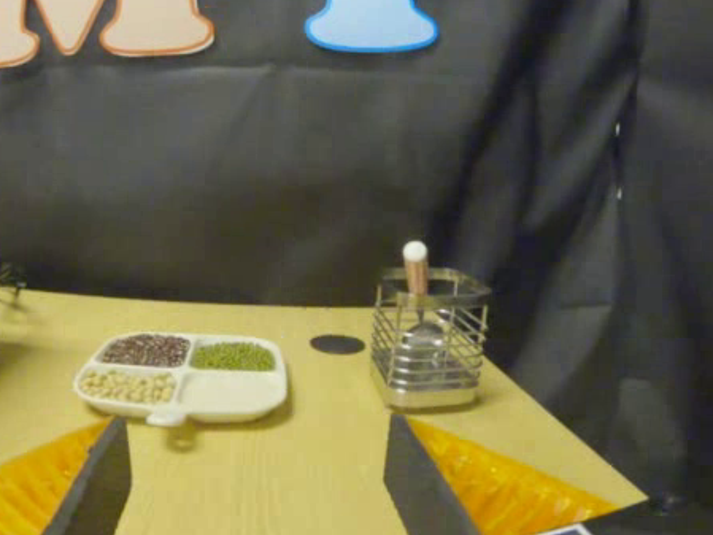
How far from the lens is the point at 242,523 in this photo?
228mm

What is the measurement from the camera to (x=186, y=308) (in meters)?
0.65

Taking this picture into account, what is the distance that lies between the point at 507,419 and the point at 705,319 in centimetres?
47.7

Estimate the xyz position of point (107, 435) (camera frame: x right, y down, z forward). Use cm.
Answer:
(-6.6, 5.5, 12.5)

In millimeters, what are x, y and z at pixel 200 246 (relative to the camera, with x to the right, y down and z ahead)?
(-204, -30, 664)

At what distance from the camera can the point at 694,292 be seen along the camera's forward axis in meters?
0.64

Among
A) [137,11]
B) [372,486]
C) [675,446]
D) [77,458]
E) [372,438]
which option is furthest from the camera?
[675,446]

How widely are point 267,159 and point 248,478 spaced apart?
46.8cm

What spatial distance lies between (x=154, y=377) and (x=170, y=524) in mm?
171

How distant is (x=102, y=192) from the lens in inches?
24.74

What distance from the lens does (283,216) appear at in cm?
65.8

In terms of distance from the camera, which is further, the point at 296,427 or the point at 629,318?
the point at 629,318

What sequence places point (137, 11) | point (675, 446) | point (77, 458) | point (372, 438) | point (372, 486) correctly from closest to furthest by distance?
1. point (77, 458)
2. point (372, 486)
3. point (372, 438)
4. point (137, 11)
5. point (675, 446)

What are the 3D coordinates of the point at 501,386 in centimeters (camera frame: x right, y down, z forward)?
(12.6, 11.8, 42.7)

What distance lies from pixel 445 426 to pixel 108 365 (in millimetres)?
259

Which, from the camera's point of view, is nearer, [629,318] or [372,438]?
[372,438]

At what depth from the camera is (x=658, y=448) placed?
687mm

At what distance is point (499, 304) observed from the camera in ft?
2.48

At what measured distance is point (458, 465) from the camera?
12.4 centimetres

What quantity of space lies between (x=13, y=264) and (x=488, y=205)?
69.3 cm

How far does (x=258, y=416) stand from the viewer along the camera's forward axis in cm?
34.3

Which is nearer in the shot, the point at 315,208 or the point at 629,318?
the point at 315,208

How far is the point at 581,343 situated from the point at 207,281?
1.923 feet
